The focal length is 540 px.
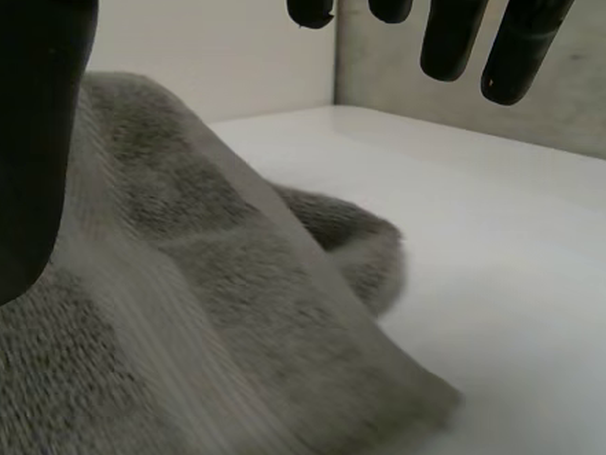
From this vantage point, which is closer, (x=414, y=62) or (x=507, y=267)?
(x=507, y=267)

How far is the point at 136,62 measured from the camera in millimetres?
632

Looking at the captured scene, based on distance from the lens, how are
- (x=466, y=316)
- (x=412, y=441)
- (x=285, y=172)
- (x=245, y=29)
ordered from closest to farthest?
(x=412, y=441), (x=466, y=316), (x=285, y=172), (x=245, y=29)

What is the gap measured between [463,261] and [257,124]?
1.359 feet

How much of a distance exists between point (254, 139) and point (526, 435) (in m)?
0.482

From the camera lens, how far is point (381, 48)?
77.4 cm

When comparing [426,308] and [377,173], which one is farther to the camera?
[377,173]

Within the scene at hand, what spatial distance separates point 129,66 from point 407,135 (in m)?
0.345

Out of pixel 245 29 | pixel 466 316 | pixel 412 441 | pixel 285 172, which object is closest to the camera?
pixel 412 441

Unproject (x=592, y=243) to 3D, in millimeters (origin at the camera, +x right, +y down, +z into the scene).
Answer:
(210, 12, 398)

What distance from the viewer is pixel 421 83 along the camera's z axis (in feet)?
2.411

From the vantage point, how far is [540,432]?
0.772 feet

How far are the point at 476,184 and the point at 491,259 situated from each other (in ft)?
0.494

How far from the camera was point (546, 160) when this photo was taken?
57.4cm

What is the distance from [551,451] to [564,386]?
0.044 m

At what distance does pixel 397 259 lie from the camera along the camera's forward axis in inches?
14.42

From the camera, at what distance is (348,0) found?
801 millimetres

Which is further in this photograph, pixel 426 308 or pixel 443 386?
pixel 426 308

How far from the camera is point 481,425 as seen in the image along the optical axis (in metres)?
0.237

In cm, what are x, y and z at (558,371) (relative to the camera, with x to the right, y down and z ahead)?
(12.6, 7.1, 27.1)

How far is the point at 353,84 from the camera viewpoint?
835 mm

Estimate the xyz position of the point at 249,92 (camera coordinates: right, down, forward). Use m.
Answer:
(-0.074, -0.186, 0.743)

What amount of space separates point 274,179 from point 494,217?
199 millimetres
